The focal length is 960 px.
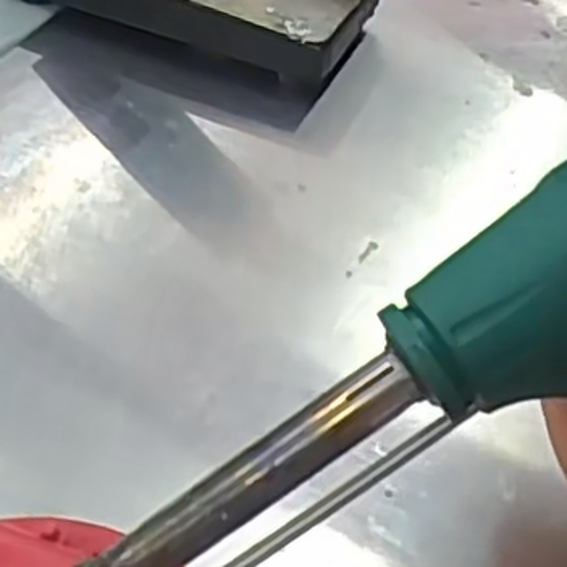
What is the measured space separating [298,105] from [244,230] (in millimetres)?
140

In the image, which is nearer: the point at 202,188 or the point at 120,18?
the point at 120,18

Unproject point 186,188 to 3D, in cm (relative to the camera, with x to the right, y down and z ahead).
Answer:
(-5.3, -5.2, 52.2)

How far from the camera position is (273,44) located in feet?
1.31

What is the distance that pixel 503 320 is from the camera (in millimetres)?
186

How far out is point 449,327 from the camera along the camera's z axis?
0.19m

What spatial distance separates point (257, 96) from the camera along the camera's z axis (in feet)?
1.36

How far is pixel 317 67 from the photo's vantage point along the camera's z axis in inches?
15.51

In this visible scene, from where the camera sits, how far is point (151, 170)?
517mm

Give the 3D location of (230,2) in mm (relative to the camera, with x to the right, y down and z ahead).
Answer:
(-25, -131, 439)

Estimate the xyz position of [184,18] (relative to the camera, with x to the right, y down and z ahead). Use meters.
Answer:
(-0.043, -0.115, 0.411)

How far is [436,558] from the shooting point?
31.2cm

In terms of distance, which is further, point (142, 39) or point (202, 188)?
point (202, 188)

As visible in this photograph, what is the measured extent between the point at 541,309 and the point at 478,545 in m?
0.14

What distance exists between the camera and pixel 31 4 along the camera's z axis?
447mm

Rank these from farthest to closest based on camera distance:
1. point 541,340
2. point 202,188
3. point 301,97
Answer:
point 202,188 → point 301,97 → point 541,340

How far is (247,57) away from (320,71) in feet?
0.11

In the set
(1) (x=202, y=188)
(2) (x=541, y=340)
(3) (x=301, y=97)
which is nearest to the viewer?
(2) (x=541, y=340)

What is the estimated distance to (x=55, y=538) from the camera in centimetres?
25.2

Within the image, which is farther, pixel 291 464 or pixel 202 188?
pixel 202 188

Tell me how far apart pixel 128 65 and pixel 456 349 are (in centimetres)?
29.5

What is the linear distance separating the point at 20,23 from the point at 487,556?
0.31 m

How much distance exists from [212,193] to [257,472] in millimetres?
336
